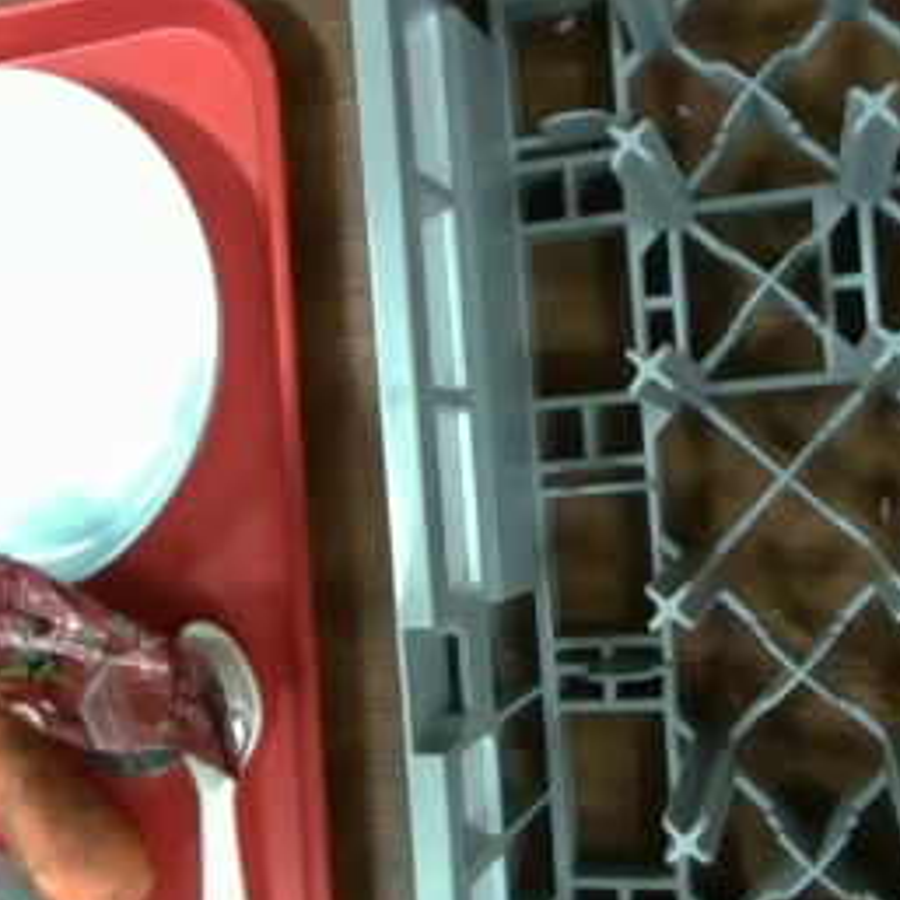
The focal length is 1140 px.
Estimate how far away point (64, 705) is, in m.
0.354
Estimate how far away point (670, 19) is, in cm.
31.0
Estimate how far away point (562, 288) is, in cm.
34.7
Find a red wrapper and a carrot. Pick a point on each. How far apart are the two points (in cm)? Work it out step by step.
Red wrapper: at (92, 677), depth: about 35.5 cm
Carrot: at (75, 842), depth: about 36.8 cm
Difference across the image: about 5.7 cm
Depth difference = 36.8 - 35.5 = 1.3 cm
Distance = sqrt(difference across the image^2 + depth difference^2) = sqrt(5.7^2 + 1.3^2) = 5.8 cm
